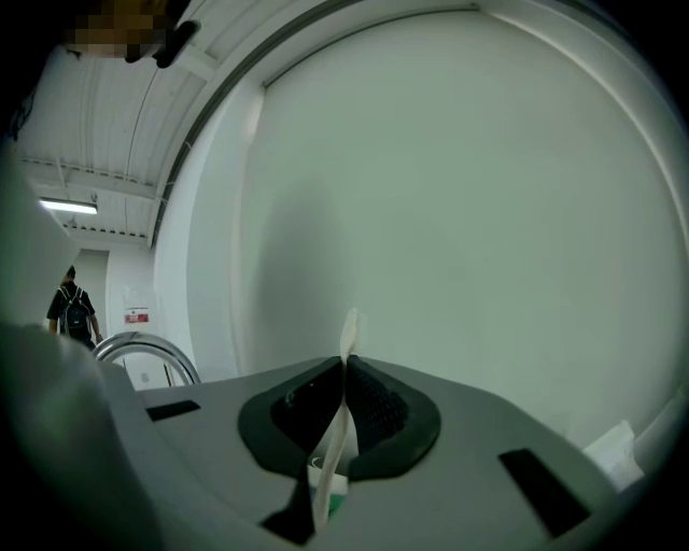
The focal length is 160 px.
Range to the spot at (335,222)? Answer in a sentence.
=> Its depth is about 30.9 cm.
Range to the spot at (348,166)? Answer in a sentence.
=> Its depth is about 30.8 cm.
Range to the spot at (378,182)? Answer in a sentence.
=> Its depth is about 27.6 cm.
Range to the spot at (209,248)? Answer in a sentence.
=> Its depth is about 38.9 cm.
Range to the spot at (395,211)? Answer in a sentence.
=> Its depth is about 25.9 cm.
